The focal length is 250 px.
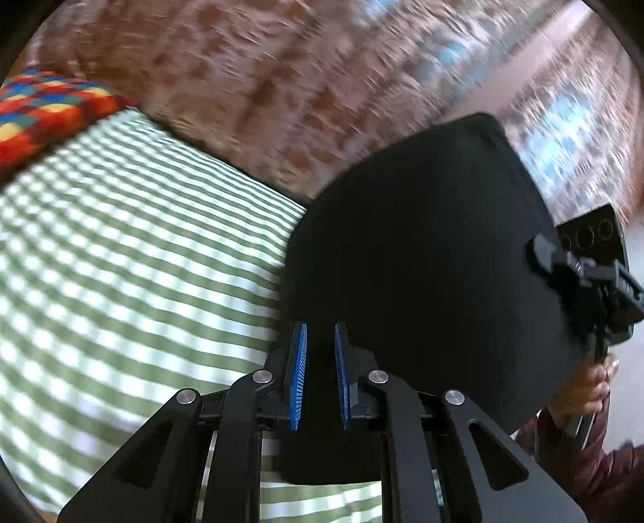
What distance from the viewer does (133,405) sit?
0.123 m

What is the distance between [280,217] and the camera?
45.9 cm

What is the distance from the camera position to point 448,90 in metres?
0.357

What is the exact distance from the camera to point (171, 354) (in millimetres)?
177

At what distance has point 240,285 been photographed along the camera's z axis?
0.285m

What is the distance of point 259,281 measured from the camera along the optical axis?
310 millimetres

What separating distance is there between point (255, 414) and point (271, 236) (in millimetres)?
350

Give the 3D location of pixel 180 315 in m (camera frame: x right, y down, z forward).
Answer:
(-0.138, 0.046, 0.211)

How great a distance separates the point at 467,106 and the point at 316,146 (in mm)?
341

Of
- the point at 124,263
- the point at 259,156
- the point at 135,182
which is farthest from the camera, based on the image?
the point at 259,156

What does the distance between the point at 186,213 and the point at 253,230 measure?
0.109m

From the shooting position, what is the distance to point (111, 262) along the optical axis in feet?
0.625

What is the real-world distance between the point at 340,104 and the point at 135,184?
37.1cm

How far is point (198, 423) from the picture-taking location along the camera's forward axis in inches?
2.28

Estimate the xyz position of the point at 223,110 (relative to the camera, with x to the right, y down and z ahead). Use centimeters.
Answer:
(-18.7, -29.7, 37.1)

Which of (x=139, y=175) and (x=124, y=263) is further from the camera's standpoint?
(x=139, y=175)

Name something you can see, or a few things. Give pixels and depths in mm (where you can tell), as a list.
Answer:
- pants (423,250)
- brown patterned curtain (250,81): 335 mm
- green-and-white checked bedsheet (121,262): 200 mm
- patchwork pillow (44,109)

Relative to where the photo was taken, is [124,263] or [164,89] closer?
[124,263]
